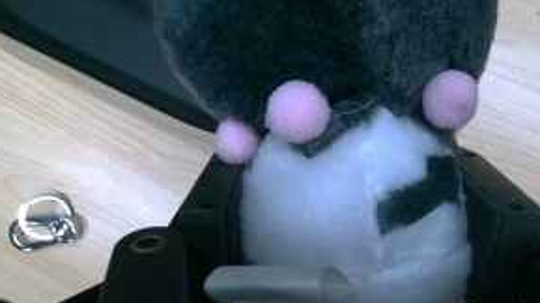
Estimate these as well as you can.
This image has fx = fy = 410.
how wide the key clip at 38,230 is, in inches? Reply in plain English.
For the key clip at 38,230, the width is 1.8 in.
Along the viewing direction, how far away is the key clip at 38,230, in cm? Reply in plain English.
From the viewpoint of this photo, the key clip at 38,230 is 27.4 cm away.
